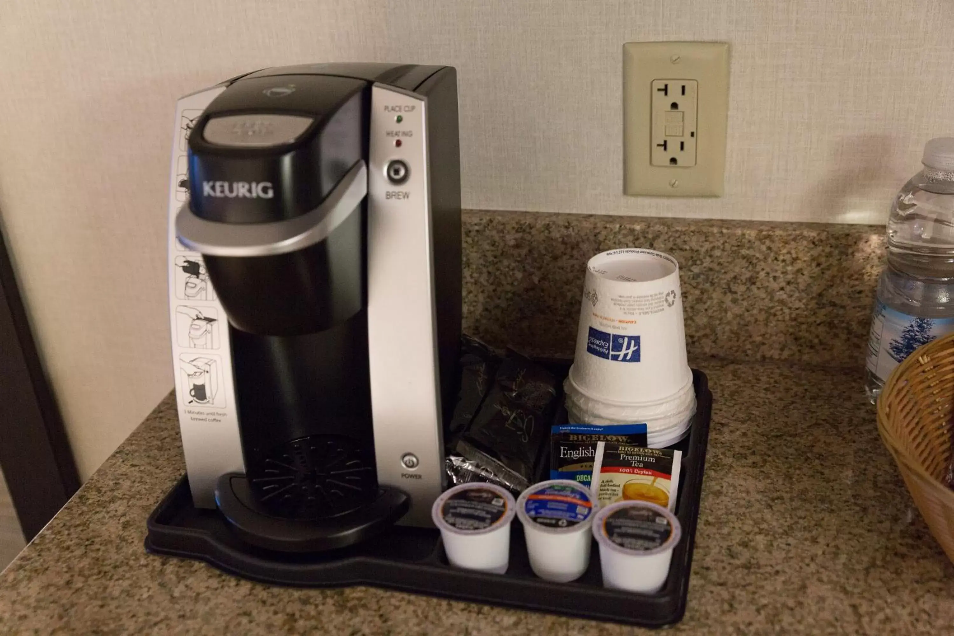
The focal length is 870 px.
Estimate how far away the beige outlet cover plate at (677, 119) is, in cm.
80.9
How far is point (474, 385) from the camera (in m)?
0.76
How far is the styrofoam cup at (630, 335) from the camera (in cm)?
71.1
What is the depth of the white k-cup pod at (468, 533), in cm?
60.8
